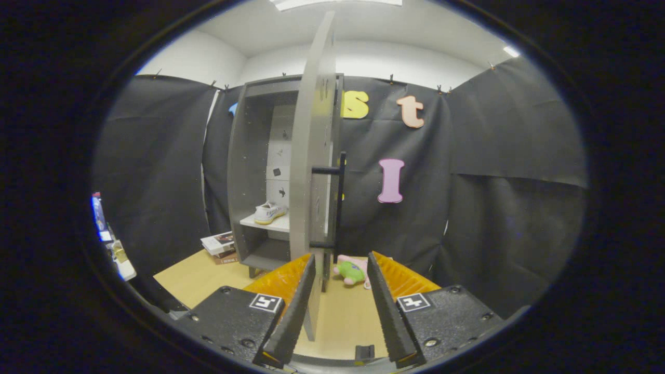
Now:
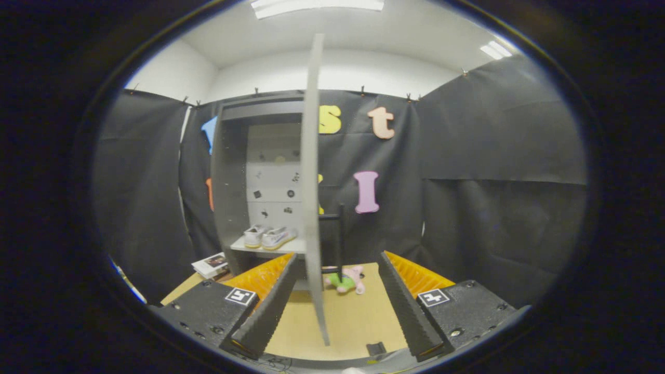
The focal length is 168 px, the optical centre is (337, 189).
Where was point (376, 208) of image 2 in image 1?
[399, 198]
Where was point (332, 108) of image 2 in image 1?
[359, 93]
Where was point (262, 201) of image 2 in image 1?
[281, 180]
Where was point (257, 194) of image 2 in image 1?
[277, 172]
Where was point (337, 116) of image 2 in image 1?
[365, 102]
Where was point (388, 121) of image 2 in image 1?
[418, 110]
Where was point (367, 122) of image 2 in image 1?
[396, 110]
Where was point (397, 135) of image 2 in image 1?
[427, 125]
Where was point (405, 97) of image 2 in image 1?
[436, 89]
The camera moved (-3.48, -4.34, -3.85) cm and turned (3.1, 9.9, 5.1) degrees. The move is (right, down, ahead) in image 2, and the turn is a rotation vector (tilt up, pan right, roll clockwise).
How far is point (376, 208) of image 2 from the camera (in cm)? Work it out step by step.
Same point in image 1: (399, 198)
Lens distortion: small
Corrected for the turn = (399, 198) rotated by (-3.1, -9.9, -5.1) degrees = (369, 202)
Shift in x = 369 - 376 = -7 px, too small to triangulate
Depth by eye ≈ 106.5 cm
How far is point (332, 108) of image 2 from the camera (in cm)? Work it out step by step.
Same point in image 1: (359, 93)
Lens distortion: too large to triangulate
Depth by eye ≈ 98.9 cm
